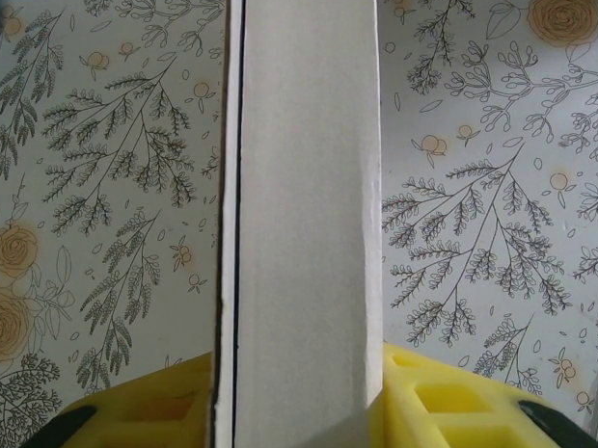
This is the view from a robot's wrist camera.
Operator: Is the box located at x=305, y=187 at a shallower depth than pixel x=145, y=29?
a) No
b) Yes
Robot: b)
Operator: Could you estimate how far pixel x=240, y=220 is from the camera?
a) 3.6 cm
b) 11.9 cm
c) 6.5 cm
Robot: c)
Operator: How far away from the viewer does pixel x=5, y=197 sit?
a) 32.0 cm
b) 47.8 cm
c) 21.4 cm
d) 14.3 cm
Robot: c)
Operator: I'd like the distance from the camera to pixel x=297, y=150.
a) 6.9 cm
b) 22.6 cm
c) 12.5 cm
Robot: a)
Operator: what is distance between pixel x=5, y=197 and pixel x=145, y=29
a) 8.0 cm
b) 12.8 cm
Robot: b)
